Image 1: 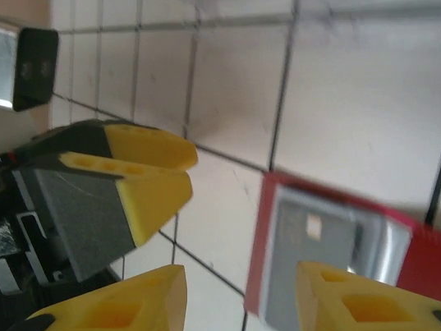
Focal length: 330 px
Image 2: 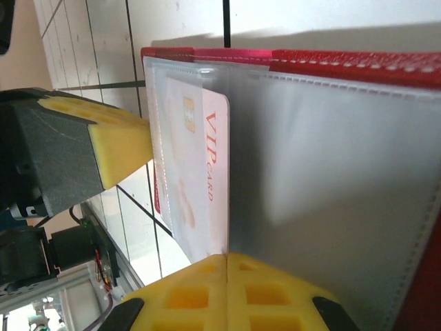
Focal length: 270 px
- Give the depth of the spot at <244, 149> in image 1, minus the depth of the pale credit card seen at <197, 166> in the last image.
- 139 millimetres
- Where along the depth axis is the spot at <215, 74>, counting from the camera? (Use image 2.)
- 95 millimetres
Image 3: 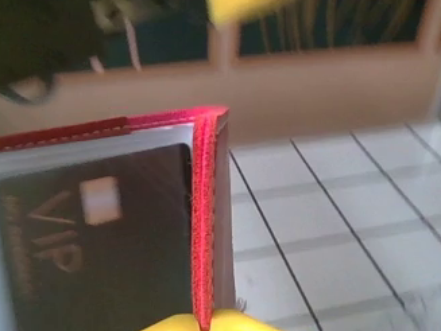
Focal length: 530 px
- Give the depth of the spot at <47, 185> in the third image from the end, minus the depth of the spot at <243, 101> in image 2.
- 53 millimetres
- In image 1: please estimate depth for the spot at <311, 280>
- 76 millimetres
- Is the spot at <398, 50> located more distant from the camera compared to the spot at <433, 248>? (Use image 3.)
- yes
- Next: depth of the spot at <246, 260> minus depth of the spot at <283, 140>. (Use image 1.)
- 34 millimetres
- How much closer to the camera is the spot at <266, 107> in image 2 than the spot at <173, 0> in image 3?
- 102 millimetres
